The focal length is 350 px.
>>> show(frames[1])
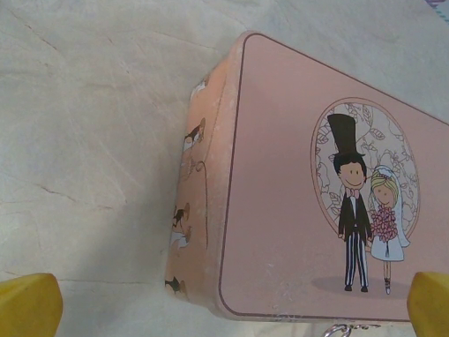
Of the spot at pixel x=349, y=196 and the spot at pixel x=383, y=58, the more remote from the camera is the spot at pixel x=383, y=58.
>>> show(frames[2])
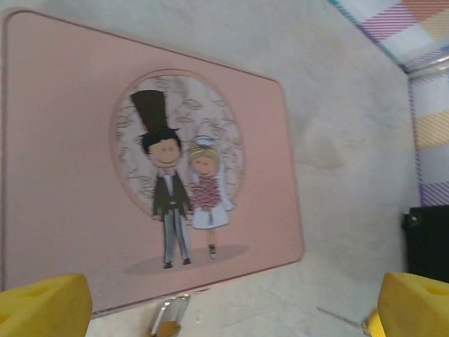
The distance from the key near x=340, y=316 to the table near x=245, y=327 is 187 mm.
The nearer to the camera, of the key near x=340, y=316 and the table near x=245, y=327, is the table.
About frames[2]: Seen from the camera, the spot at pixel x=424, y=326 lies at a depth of 73 mm.
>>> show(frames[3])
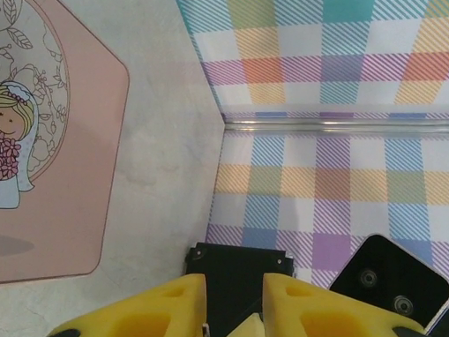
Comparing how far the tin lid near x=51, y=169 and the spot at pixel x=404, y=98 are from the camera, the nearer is the tin lid near x=51, y=169.
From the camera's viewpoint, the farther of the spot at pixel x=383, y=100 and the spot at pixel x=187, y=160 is the spot at pixel x=383, y=100.
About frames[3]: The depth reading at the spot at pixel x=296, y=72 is 786 mm.
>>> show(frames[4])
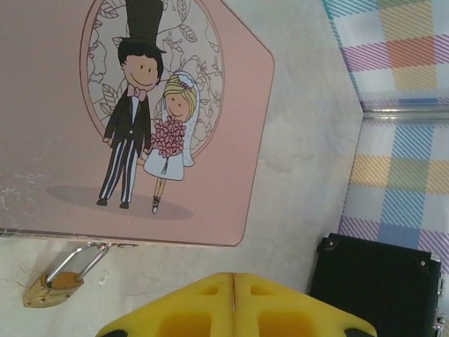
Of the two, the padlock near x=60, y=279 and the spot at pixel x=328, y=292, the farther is the spot at pixel x=328, y=292.
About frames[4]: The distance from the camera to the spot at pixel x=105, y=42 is 175 mm.
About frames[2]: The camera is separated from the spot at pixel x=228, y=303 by 363 mm.
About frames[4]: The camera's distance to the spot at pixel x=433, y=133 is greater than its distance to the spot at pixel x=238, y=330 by 776 mm.
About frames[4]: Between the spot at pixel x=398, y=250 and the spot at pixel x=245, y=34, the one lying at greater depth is the spot at pixel x=398, y=250.
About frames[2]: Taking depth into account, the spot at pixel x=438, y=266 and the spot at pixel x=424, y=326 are 629 mm apart.
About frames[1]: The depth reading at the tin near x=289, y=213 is 208 mm.
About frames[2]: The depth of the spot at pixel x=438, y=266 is 591 mm.
